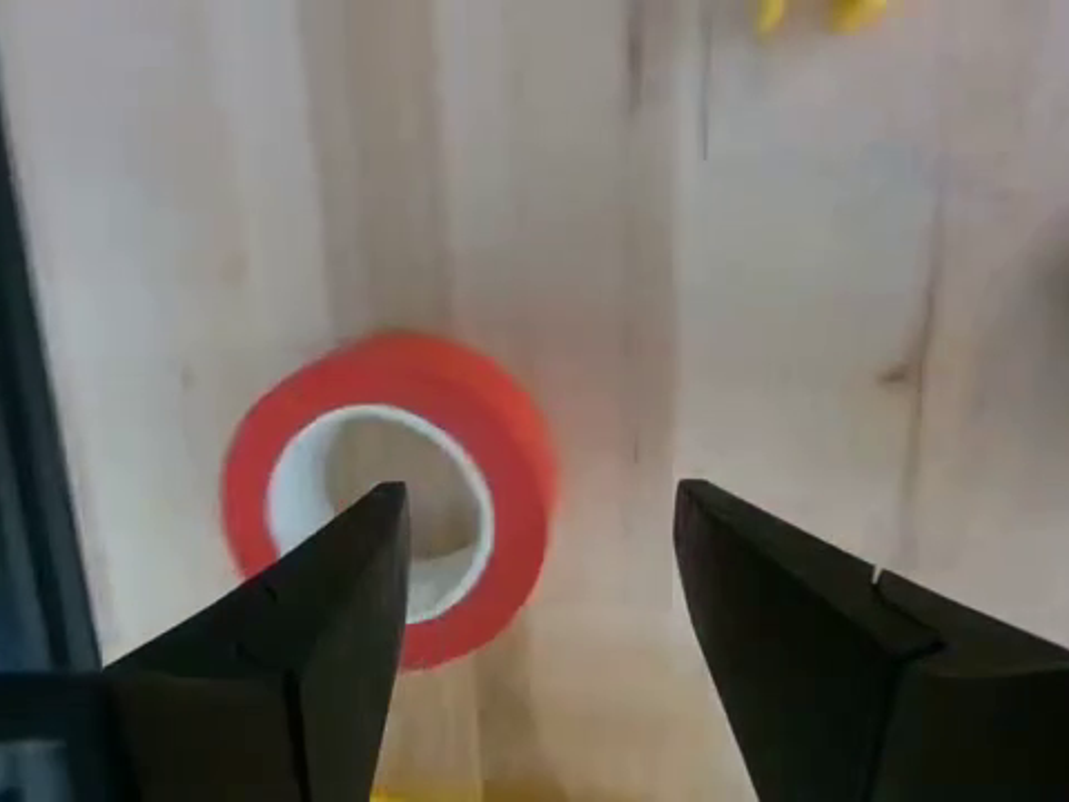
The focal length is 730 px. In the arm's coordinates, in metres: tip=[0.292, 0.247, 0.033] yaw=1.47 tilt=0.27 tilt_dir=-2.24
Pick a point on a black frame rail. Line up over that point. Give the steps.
Black frame rail: at (5, 335)
Spot straight below the gripper: (585, 452)
Gap right in the picture ≈ -0.129 m
Gap up in the picture ≈ 0.020 m
Picture right, in the arm's axes = (cos(yaw), sin(yaw)) = (cos(1.47), sin(1.47)) = (0.101, 0.995)
Picture up, in the arm's axes = (-sin(yaw), cos(yaw)) = (-0.995, 0.101)
Move = gap right * picture right + gap up * picture up = -0.129 * (0.101, 0.995) + 0.020 * (-0.995, 0.101) = (-0.033, -0.126) m
New position = tip + move = (0.292, 0.247) + (-0.033, -0.126) = (0.259, 0.121) m
Length of the move = sqrt((-0.033)^2 + (-0.126)^2) = 0.130 m
Lined up to begin with (within 0.02 m)? 0.130 >= 0.02, so no
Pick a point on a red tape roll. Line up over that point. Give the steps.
Red tape roll: at (524, 473)
Spot straight below the gripper: (585, 452)
Gap right in the picture ≈ -0.008 m
Gap up in the picture ≈ 0.002 m
Picture right, in the arm's axes = (cos(yaw), sin(yaw)) = (cos(1.47), sin(1.47)) = (0.101, 0.995)
Picture up, in the arm's axes = (-sin(yaw), cos(yaw)) = (-0.995, 0.101)
Move = gap right * picture right + gap up * picture up = -0.008 * (0.101, 0.995) + 0.002 * (-0.995, 0.101) = (-0.003, -0.008) m
New position = tip + move = (0.292, 0.247) + (-0.003, -0.008) = (0.289, 0.239) m
Length of the move = sqrt((-0.003)^2 + (-0.008)^2) = 0.009 m
Lined up to begin with (within 0.02 m)? 0.009 < 0.02, so yes
